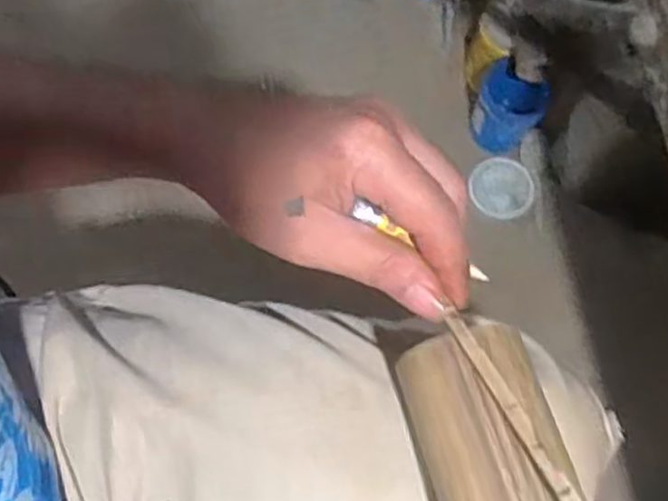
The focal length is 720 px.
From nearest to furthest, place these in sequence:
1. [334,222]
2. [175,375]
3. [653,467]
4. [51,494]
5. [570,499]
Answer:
[570,499]
[334,222]
[51,494]
[175,375]
[653,467]

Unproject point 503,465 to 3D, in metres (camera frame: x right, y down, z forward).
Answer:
(0.066, 0.084, 0.291)

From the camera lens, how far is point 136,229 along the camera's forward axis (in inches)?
38.78

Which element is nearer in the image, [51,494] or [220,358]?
[51,494]

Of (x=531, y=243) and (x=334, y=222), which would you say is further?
(x=531, y=243)

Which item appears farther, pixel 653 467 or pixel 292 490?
pixel 653 467

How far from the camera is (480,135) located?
100.9cm

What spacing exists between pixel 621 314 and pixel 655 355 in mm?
65

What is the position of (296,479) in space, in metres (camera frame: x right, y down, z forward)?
(-0.019, 0.113, 0.361)

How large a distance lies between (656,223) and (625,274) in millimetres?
80

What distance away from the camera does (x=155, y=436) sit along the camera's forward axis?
368 mm

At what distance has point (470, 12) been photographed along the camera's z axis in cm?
105.2

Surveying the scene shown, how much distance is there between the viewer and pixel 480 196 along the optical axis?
3.377 feet

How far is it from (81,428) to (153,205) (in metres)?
0.65

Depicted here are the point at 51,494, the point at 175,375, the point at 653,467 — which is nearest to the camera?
the point at 51,494

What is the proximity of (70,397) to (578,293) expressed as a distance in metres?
0.79

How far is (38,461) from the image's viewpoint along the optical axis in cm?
33.7

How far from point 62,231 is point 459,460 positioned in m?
0.80

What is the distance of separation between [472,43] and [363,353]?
797mm

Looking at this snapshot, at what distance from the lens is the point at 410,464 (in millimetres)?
349

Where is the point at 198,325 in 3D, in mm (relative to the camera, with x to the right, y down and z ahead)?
(-77, 43, 407)

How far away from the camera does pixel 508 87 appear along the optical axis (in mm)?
936

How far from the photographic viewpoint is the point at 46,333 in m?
0.40
